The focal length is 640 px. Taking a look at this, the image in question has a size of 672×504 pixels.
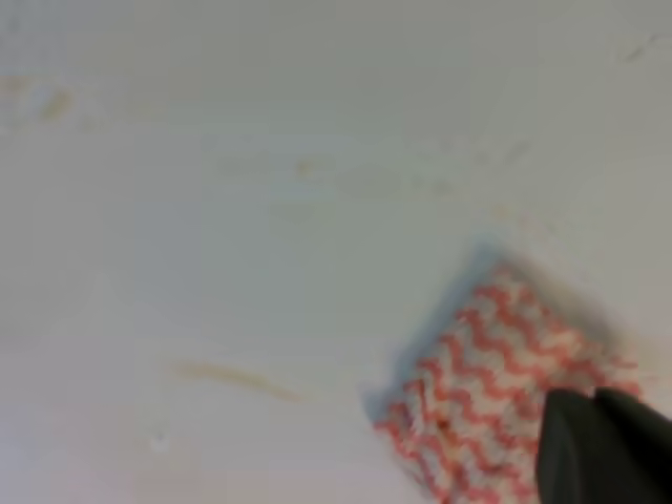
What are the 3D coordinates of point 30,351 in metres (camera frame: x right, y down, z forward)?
(-0.142, 0.039, 0.312)

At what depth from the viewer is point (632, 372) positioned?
1.019ft

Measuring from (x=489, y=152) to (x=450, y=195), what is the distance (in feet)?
0.095

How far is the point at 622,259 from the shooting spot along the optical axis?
31.5cm

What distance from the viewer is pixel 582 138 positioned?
31.9 cm

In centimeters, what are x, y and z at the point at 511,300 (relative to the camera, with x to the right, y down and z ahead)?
(9.1, 1.5, 31.1)

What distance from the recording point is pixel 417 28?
32.3 centimetres

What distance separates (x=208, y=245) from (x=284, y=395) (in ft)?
0.271

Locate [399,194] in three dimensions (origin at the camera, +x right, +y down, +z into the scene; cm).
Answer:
(3.7, -3.8, 31.7)

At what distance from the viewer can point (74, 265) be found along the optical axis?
0.316 metres

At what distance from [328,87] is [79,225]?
0.141 meters

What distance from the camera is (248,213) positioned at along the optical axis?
0.317 meters

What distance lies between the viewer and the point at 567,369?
308 mm

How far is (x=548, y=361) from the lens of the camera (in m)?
0.307

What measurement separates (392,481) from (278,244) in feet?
0.417

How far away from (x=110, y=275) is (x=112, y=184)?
0.149 feet

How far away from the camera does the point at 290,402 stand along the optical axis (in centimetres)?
31.1
